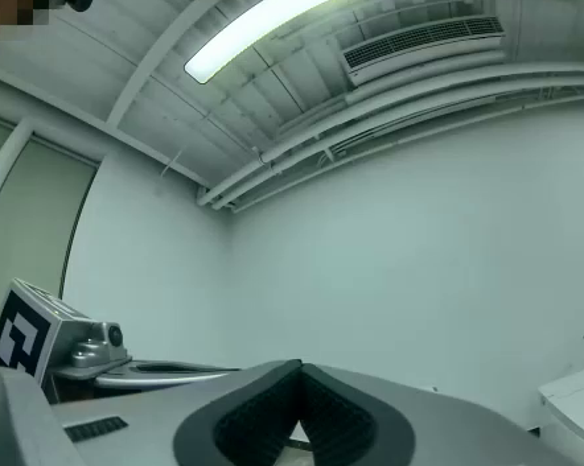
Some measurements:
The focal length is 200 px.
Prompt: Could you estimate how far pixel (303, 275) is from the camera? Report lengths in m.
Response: 1.64m.

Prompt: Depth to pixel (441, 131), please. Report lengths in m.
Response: 1.35m.

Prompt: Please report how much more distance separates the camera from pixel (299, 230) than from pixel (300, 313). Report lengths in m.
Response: 0.29m.

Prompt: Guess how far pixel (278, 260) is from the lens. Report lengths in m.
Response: 1.84m.

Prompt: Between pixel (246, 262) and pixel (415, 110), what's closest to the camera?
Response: Pixel (415, 110).

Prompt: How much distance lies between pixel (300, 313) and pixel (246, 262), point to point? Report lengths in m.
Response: 0.84m.

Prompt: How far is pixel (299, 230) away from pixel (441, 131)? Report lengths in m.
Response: 1.51m.

